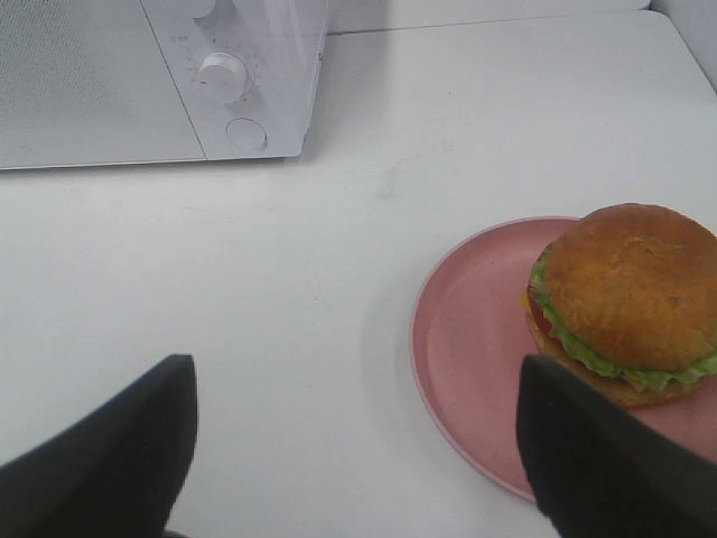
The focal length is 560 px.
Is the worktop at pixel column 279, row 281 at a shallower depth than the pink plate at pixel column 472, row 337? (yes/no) No
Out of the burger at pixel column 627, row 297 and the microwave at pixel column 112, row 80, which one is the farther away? microwave
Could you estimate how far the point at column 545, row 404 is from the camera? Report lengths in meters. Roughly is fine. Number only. 0.11
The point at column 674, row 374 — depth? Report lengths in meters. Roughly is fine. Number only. 0.29
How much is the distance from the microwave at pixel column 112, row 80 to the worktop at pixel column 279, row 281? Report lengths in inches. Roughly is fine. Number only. 9
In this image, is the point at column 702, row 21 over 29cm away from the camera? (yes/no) Yes
